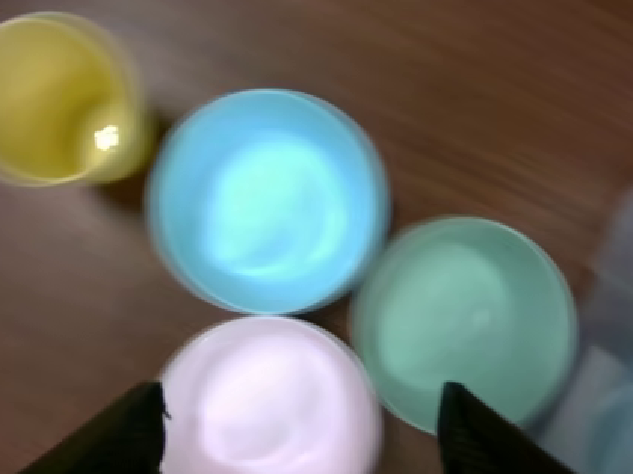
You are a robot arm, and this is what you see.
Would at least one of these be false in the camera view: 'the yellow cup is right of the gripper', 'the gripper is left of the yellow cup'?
yes

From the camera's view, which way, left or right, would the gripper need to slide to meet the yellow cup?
left

